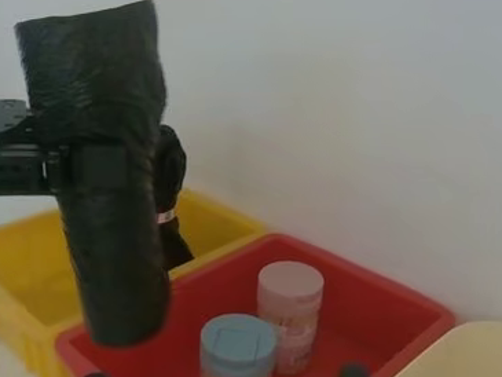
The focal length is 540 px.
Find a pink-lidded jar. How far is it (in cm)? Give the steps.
Location: (289, 302)
Edge pixels: (290, 262), (290, 373)
Span in the image = 373 - 262 = 111 px
True span: about 8.8 cm
Distance from the camera = focal length * true span / span in the image = 540 * 8.8 / 111 = 42.8 cm
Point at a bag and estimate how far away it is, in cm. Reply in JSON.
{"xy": [120, 266], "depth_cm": 26.3}
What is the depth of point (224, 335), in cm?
34.8
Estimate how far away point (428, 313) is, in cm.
40.0
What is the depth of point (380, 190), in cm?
42.2
